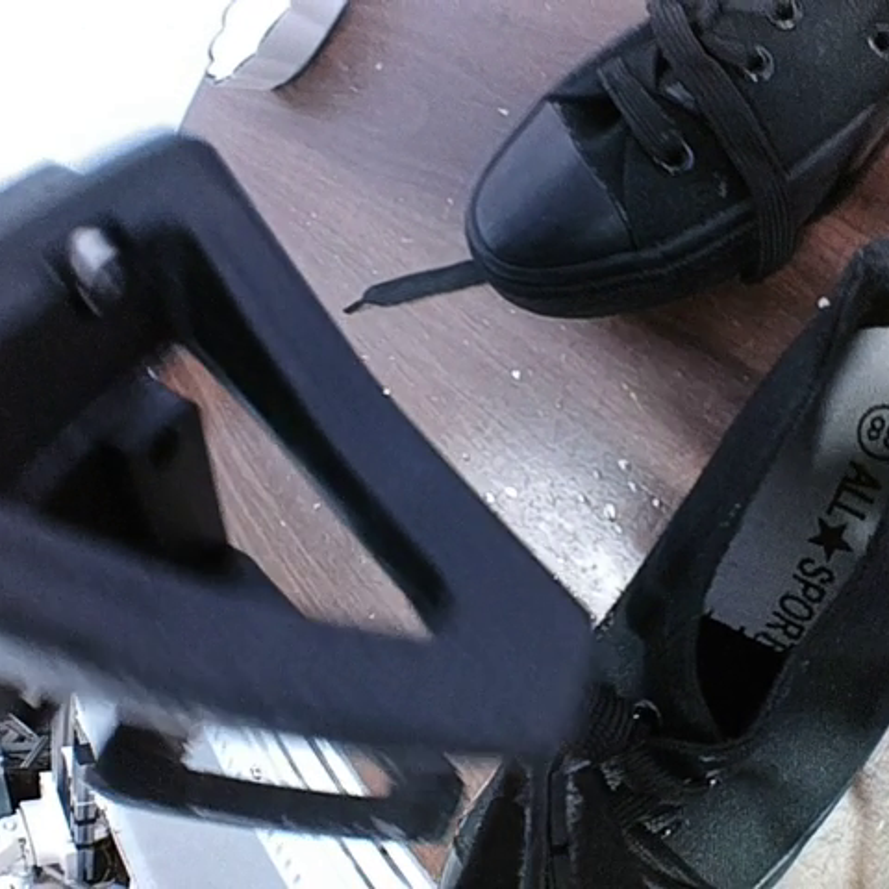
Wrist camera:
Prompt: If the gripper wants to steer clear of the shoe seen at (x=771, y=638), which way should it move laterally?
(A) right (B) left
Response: B

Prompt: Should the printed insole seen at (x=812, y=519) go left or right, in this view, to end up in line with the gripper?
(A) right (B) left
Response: B

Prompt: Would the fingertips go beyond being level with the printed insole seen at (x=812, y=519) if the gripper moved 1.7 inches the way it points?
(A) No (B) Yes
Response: A

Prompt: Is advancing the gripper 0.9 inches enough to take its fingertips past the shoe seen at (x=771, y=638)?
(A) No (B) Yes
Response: A

